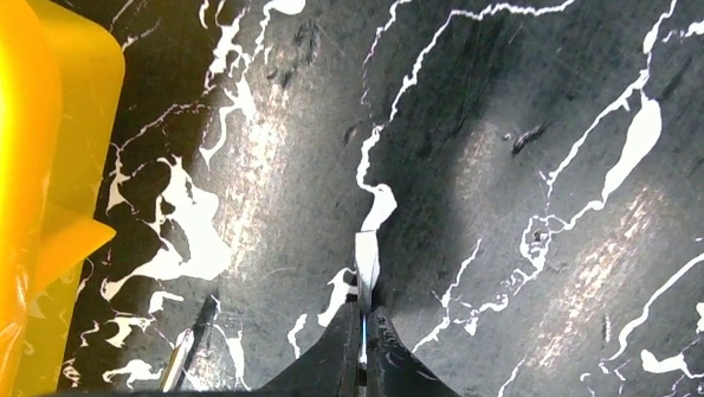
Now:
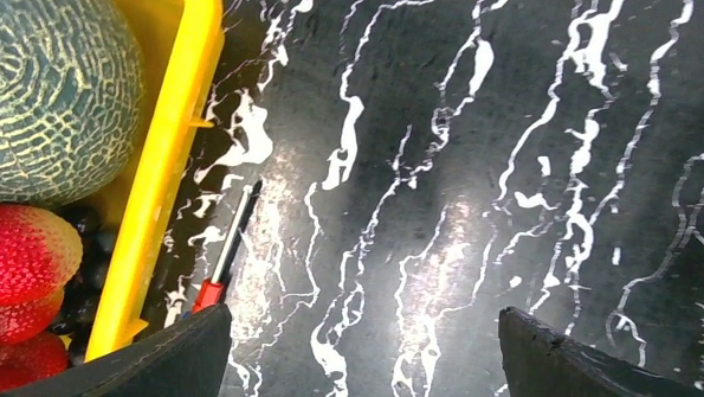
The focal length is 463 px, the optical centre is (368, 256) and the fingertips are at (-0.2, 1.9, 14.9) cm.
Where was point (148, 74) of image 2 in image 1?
out of view
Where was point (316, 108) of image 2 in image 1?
[310, 199]
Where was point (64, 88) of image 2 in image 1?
out of view
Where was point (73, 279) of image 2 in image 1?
out of view
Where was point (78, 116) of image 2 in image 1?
out of view
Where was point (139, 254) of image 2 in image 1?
out of view
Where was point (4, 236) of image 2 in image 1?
out of view
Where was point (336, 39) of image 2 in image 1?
[353, 75]
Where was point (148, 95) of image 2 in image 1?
out of view
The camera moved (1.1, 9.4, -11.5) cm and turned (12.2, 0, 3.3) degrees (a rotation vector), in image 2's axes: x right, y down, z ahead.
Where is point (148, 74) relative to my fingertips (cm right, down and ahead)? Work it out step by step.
Same point in image 1: out of view, so can't triangulate
Estimated depth ≈ 22.4 cm
Right of the camera ≈ -10.8 cm
Down from the camera ≈ -8.9 cm
From the fingertips = (right, down, depth) − fingertips = (-10.8, -8.9, 22.4) − (-0.2, 1.9, 14.9) = (-10.6, -10.8, 7.5) cm
Would the fingertips close on that exact spot? no
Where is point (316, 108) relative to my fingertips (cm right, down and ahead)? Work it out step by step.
Same point in image 1: (310, 199)
Lens distortion: small
With the camera's turn undone = (310, 199) rotated by (-12.2, 0, -3.3) degrees = (310, 301)
Disparity in y = 301 − 108 = 193 px
Pixels from centre = 301 − 256 = 45 px
Depth = (focal length × move down − pixels from centre × move ahead) ÷ disparity = (463 × 9.4 − 45 × (-11.5)) ÷ 193 = (4352.2 − (-517.5)) ÷ 193 = 4869.7 ÷ 193 = 25.2 cm
Right of the camera = (x − centre x) × depth ÷ focal length = (316 − 368) × 25.2 ÷ 463 = -2.8 cm
Down from the camera = (y − centre y) × depth ÷ focal length = (108 − 256) × 25.2 ÷ 463 = -8.1 cm
From the fingertips = (right, down, depth) − fingertips = (-2.8, -8.1, 25.2) − (-0.2, 1.9, 14.9) = (-2.6, -10.0, 10.3) cm
Would the fingertips close on that exact spot? no
